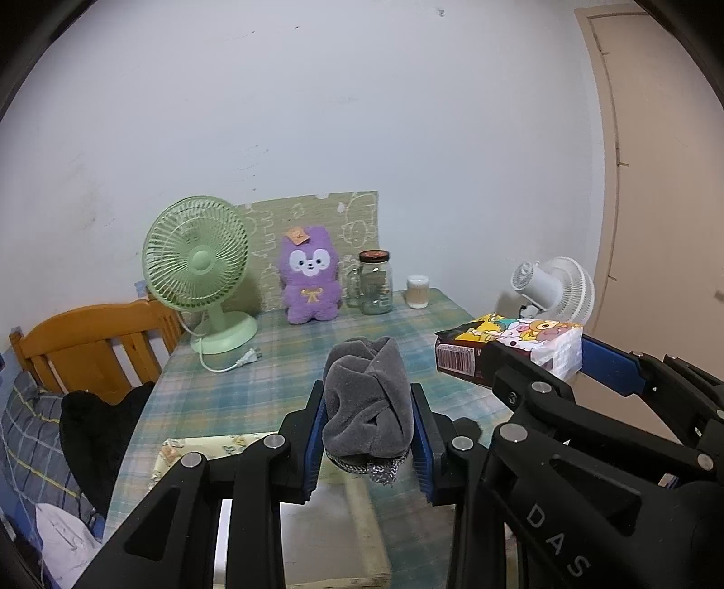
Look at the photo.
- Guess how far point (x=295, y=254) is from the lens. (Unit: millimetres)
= 611
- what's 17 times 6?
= 102
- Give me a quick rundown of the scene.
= Black gripper jaws are holding a bundled grey cloth item over a table with a plaid cover. On the table are a green fan, a purple plush toy, a glass jar with a dark lid and a tray with a patterned rim. A wooden chair is on the left, with a white fan and a beige door on the right.
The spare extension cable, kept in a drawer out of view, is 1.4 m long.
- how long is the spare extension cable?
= 1.4 m
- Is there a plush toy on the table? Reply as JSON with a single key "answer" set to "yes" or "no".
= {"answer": "yes"}
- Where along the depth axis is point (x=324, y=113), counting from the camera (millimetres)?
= 533
